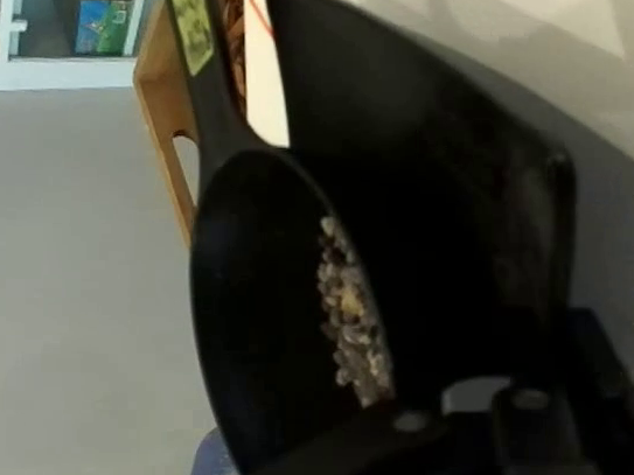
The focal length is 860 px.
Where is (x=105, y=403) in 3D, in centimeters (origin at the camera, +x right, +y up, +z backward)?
(-45.0, -35.7, -186.6)

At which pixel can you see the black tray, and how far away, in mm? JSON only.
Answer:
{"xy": [439, 163], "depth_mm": 170}

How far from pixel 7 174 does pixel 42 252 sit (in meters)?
0.233

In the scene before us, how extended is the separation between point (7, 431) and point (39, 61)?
985 mm

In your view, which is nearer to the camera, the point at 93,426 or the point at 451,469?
the point at 451,469

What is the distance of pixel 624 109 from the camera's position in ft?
0.540

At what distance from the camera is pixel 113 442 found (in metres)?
1.821

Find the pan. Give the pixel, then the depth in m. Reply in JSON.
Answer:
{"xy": [251, 316], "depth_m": 0.230}

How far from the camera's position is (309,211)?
0.718 feet

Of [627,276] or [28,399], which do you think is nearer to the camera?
[627,276]

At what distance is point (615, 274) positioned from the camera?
17.0cm

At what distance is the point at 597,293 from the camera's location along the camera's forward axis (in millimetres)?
175

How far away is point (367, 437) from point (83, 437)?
5.909 feet

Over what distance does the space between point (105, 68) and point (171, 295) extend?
70.4 centimetres

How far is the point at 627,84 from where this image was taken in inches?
6.43

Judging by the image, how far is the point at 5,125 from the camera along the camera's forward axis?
7.242 ft

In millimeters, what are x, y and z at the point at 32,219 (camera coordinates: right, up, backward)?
(-661, 39, -2067)

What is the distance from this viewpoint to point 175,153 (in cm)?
67.6

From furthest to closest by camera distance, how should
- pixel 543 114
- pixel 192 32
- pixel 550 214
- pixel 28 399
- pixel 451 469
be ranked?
pixel 28 399, pixel 192 32, pixel 543 114, pixel 550 214, pixel 451 469
